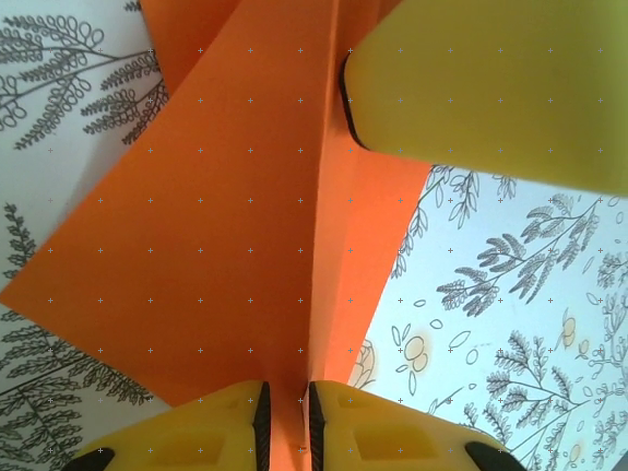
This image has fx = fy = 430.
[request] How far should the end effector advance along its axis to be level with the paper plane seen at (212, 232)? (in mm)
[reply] 11 millimetres
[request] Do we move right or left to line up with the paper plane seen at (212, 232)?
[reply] left
